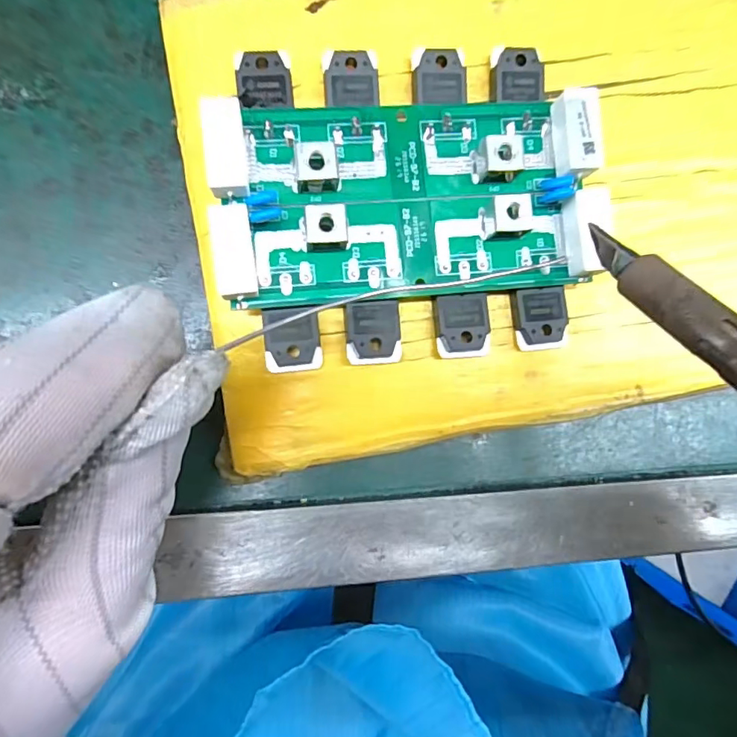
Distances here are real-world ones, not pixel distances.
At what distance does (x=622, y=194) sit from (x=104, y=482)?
163mm

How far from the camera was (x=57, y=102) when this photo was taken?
0.508ft

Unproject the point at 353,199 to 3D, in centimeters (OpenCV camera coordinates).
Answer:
(-0.4, -4.7, 14.2)

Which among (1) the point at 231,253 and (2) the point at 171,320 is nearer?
(2) the point at 171,320

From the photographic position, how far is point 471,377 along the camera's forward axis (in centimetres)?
15.3

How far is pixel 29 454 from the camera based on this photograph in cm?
7.3

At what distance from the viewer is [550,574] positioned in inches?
13.50

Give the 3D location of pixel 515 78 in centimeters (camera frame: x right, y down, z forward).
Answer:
(4.4, -8.6, 15.2)

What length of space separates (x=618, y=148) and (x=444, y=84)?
60 millimetres

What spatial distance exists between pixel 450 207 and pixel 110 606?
0.411ft

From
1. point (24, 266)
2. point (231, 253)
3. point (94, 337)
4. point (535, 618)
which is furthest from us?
point (535, 618)

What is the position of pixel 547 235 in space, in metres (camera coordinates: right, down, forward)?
(0.052, -0.039, 0.149)

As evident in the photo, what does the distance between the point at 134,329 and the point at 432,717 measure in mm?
151

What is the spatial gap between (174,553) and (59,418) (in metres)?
0.084

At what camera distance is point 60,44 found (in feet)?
0.509

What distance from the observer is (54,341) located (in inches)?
3.28

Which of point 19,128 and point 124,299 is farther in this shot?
point 19,128

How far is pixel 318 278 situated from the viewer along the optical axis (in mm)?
140

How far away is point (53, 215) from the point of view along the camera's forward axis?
0.152m

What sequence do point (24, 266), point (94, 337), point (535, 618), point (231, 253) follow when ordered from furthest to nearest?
point (535, 618), point (24, 266), point (231, 253), point (94, 337)

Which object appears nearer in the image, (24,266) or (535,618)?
(24,266)

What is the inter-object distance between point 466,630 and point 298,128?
0.274 meters

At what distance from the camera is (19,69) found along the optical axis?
15.3 cm
